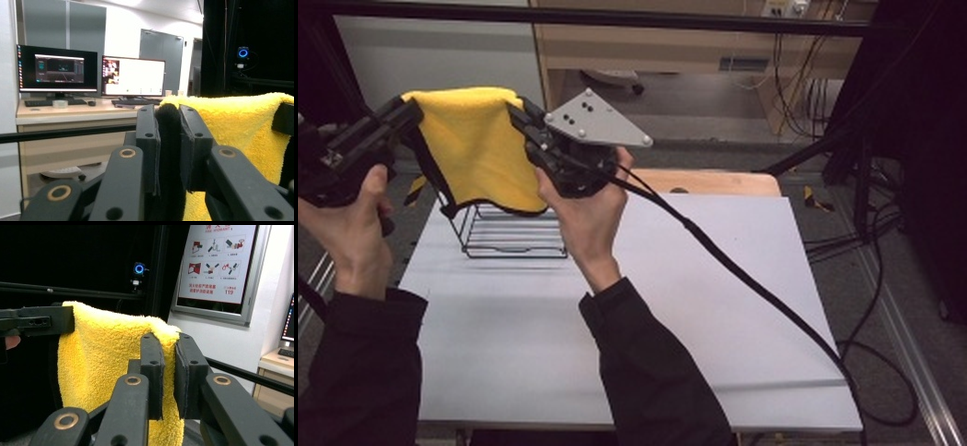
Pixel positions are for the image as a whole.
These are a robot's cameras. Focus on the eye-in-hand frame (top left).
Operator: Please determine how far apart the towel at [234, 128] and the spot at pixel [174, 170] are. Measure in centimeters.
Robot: Around 6.3 centimeters.
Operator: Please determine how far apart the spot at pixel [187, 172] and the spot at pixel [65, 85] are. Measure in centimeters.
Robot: Around 175.0 centimeters.
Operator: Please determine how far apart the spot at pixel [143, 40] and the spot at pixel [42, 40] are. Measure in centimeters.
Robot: Around 352.1 centimeters.
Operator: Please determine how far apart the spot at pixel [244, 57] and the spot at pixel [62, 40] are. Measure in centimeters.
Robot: Around 154.5 centimeters.
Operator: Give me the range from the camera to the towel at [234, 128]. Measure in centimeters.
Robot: Around 13.2 centimeters.
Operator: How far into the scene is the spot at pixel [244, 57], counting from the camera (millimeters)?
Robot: Around 1475 millimeters.
